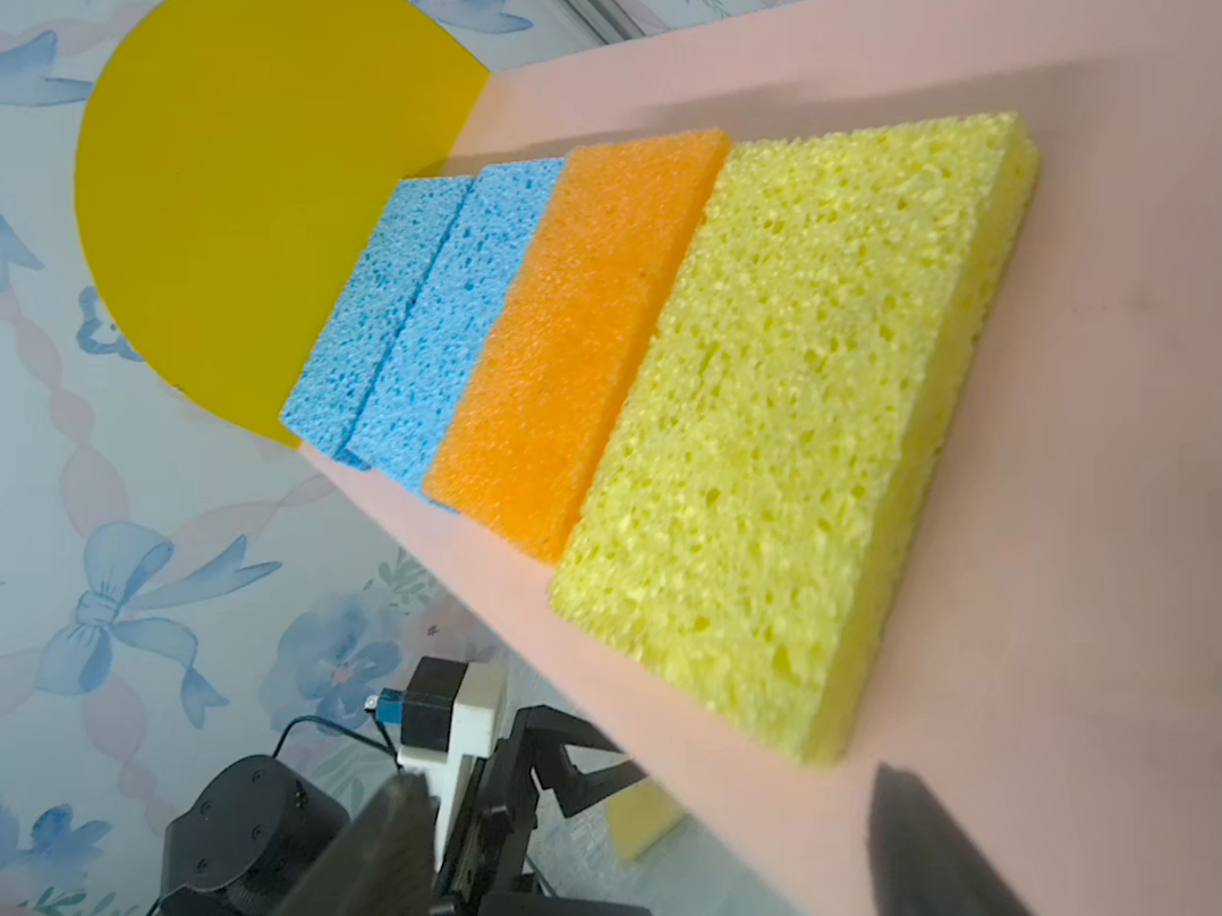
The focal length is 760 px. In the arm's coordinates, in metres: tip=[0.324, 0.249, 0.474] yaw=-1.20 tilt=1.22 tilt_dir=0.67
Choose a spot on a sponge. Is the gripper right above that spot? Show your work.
Sponge: pixel (731, 565)
Spot straight below the gripper: (850, 858)
Gap right in the image: about -0.010 m
Gap up in the image: about 0.047 m
Image right, in the arm's axes = (cos(yaw), sin(yaw)) = (cos(-1.20), sin(-1.20)) = (0.362, -0.932)
Image up, in the arm's axes = (-sin(yaw), cos(yaw)) = (0.932, 0.362)
Move = gap right * image right + gap up * image up = -0.010 * (0.362, -0.932) + 0.047 * (0.932, 0.362) = (0.040, 0.026) m
Goal = tip + move = (0.324, 0.249) + (0.040, 0.026) = (0.364, 0.275) m
Length of the move = sqrt(0.040^2 + 0.026^2) = 0.048 m
Lined up (within 0.02 m)? 0.048 >= 0.02, so no
